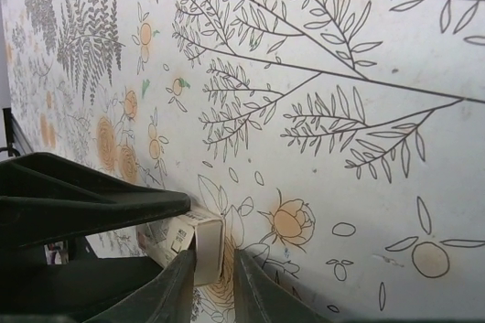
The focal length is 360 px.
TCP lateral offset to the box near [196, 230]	left by 0.007 m
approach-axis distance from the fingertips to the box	0.009 m
